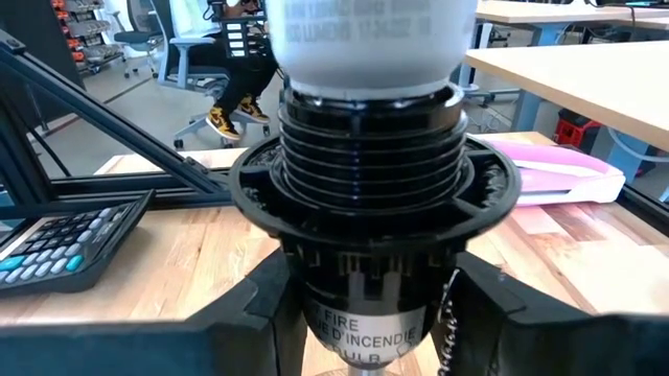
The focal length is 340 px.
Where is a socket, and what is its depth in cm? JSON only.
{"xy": [373, 220], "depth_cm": 6.4}
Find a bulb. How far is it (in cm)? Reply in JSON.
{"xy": [368, 41], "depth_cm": 5.5}
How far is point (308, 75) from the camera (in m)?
0.062
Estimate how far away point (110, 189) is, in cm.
38.9
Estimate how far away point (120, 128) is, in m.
0.336
